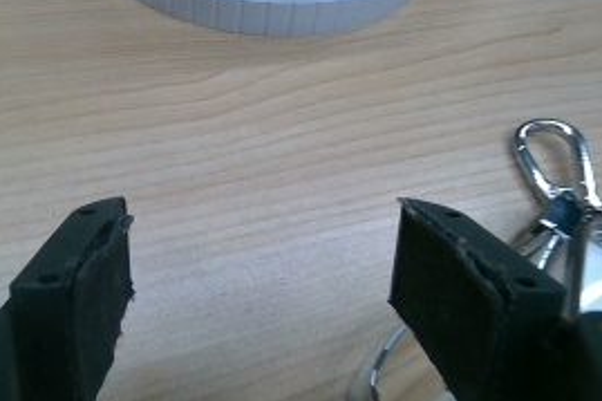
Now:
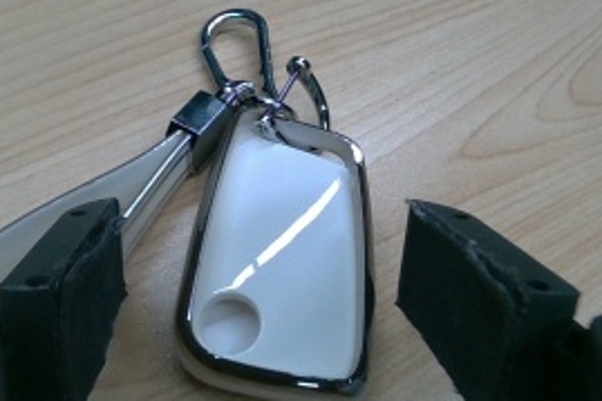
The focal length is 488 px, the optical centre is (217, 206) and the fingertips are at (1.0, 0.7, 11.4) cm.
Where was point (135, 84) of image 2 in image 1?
[456, 167]
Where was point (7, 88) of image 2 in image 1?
[347, 147]
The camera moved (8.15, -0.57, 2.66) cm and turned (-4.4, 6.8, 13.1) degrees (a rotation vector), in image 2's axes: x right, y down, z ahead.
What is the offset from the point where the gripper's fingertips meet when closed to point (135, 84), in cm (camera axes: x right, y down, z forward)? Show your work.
Same point in image 1: (456, 167)
Lens distortion: small
Without the rotation = (456, 167) rotated by (4.4, -6.8, -13.1) degrees = (372, 87)
Parallax in x = 372 − 135 = 237 px
Pixels from centre = 372 − 217 = 155 px
Depth = (focal length × move right − pixels from centre × move ahead) / parallax = (488 × 8.15 − 155 × 2.66) / 237 = (3977.2 − 412.3) / 237 = 3564.9 / 237 = 15.0 cm
Right of the camera = (x − centre x) × depth / focal length = (135 − 217) × 15.0 / 488 = -2.5 cm
Down from the camera = (y − centre y) × depth / focal length = (84 − 206) × 15.0 / 488 = -3.8 cm
From the fingertips = (right, down, depth) − fingertips = (-2.5, -3.8, 15.0) − (1.0, 0.7, 11.4) = (-3.5, -4.5, 3.6) cm
Is that point where the fingertips would close? no
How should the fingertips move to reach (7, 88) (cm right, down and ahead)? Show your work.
Same point in image 1: (347, 147)
Lens distortion: small
Without the rotation = (347, 147) rotated by (4.4, -6.8, -13.1) degrees = (268, 89)
Parallax in x = 268 − 7 = 261 px
Pixels from centre = 268 − 217 = 51 px
Depth = (focal length × move right − pixels from centre × move ahead) / parallax = (488 × 8.15 − 51 × 2.66) / 261 = (3977.2 − 135.66) / 261 = 3841.54 / 261 = 14.7 cm
Right of the camera = (x − centre x) × depth / focal length = (7 − 217) × 14.7 / 488 = -6.3 cm
Down from the camera = (y − centre y) × depth / focal length = (88 − 206) × 14.7 / 488 = -3.6 cm
From the fingertips = (right, down, depth) − fingertips = (-6.3, -3.6, 14.7) − (1.0, 0.7, 11.4) = (-7.3, -4.3, 3.3) cm
Is that point where the fingertips would close? no
